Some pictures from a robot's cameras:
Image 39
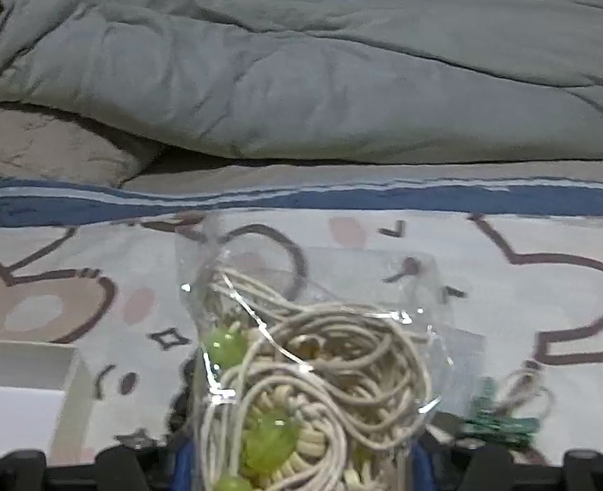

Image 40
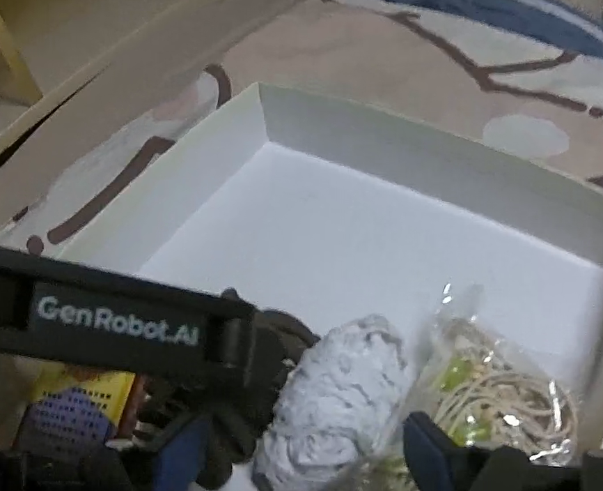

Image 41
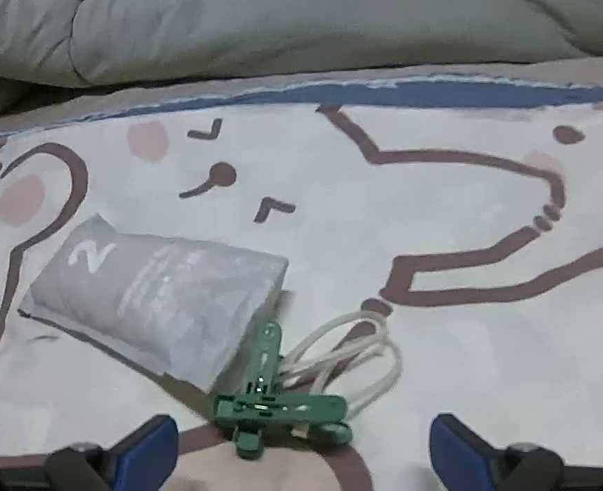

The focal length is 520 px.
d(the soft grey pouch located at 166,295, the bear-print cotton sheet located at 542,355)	6.7 inches
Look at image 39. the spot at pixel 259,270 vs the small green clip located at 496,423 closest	The small green clip located at 496,423
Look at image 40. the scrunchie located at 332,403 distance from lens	7.7 inches
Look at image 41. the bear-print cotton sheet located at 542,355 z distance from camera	8.2 inches
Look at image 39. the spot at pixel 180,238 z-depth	20.2 inches
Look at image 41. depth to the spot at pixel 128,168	13.2 inches
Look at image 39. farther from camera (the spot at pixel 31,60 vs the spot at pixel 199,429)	The spot at pixel 31,60
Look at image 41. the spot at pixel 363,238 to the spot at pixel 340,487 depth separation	4.3 inches
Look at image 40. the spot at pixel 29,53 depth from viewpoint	24.1 inches
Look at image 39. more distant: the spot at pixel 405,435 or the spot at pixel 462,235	The spot at pixel 462,235
